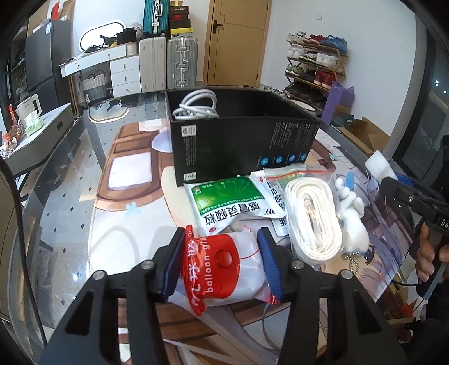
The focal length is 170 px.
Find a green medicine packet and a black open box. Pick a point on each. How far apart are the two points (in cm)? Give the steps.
Green medicine packet: at (230, 202), depth ≈ 15.5 cm
Black open box: at (241, 143), depth ≈ 16.6 cm
Difference across the image ≈ 5.8 cm
Depth difference = 16.6 - 15.5 = 1.1 cm
Distance = √(difference across the image² + depth difference²) = √(5.8² + 1.1²) = 5.9 cm
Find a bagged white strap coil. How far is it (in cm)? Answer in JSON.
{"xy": [311, 219], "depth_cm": 13.1}
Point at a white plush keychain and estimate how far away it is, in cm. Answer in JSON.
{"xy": [354, 222], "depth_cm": 13.9}
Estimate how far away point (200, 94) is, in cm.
14.3
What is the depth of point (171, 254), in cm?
8.4
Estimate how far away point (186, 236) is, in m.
0.103
